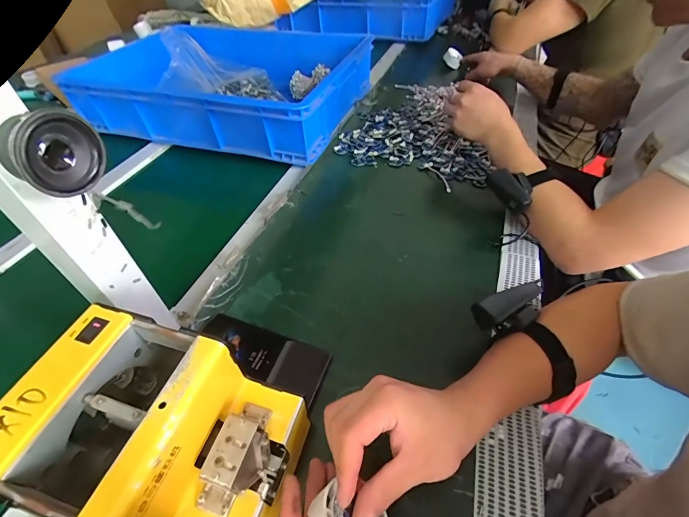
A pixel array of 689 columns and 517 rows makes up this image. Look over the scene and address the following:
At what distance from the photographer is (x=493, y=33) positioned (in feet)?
3.782

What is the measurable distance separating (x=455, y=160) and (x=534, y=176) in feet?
0.570

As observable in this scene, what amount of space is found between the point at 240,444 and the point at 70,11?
2.408 meters

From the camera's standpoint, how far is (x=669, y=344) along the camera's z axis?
0.293m

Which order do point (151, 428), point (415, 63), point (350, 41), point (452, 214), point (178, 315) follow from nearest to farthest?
point (151, 428) < point (178, 315) < point (452, 214) < point (350, 41) < point (415, 63)

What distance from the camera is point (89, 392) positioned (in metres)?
0.246

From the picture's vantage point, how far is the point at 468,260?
0.493m

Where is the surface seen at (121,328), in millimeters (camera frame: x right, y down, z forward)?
(-175, 55, 268)

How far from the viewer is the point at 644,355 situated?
0.315 meters

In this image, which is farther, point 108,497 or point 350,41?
point 350,41

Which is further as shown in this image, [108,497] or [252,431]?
[252,431]

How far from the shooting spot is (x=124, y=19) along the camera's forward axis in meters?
1.783

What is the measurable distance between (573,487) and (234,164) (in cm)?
80.4

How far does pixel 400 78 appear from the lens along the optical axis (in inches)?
41.52

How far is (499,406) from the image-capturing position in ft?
0.923

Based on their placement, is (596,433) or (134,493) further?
(596,433)

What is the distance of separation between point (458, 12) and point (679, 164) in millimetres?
1102

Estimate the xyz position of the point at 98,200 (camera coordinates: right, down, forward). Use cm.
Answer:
(-20.1, -4.8, 28.0)

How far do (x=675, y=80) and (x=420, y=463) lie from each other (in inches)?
23.93

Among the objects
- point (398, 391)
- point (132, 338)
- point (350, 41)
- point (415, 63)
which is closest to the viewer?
point (398, 391)

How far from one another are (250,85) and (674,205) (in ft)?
2.607

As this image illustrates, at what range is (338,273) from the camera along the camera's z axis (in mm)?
478

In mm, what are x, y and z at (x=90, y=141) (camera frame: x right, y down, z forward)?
(-178, -82, 240)
